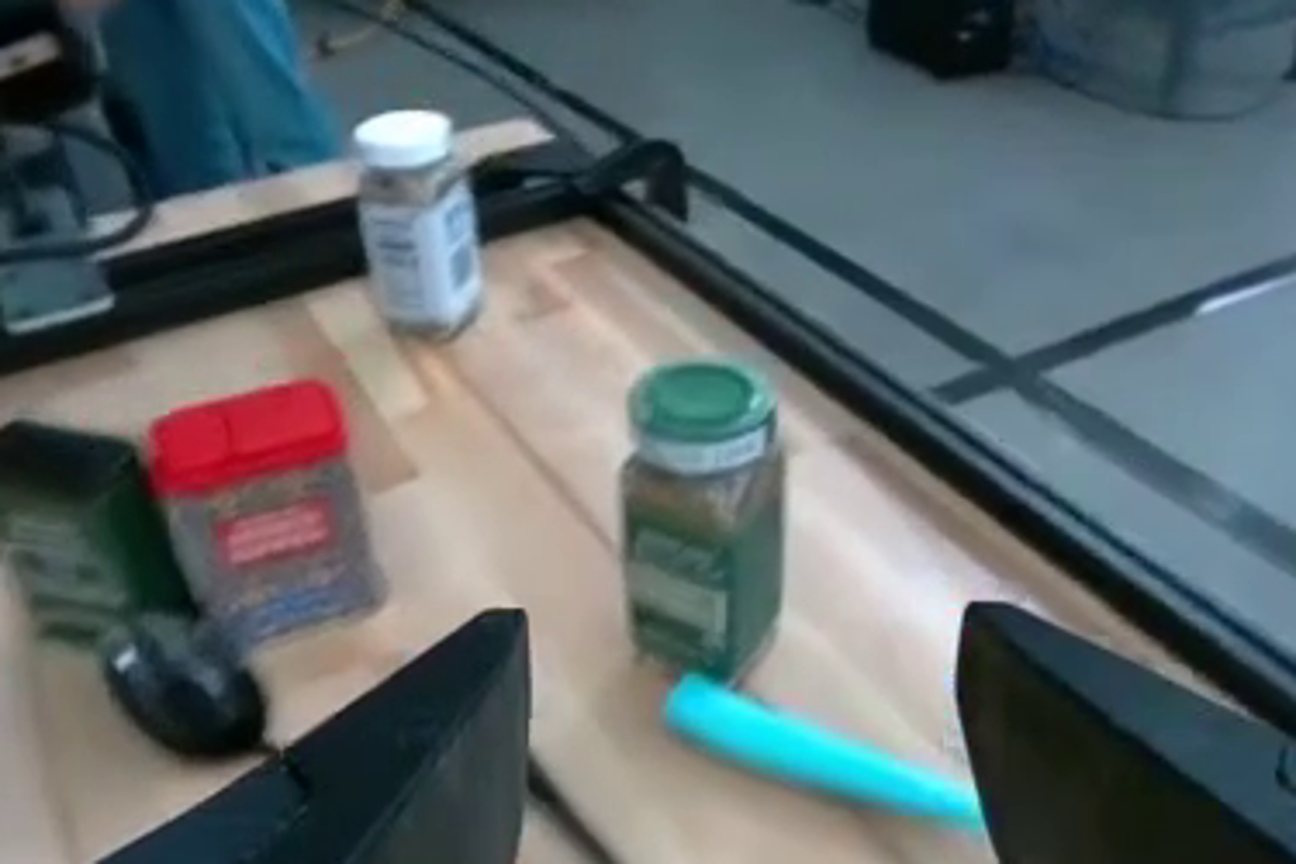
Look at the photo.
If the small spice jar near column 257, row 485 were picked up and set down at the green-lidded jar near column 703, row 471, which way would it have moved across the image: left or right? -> right
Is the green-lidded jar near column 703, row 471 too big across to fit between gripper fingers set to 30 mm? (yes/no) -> Yes
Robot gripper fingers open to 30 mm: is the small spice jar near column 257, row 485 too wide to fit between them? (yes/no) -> Yes
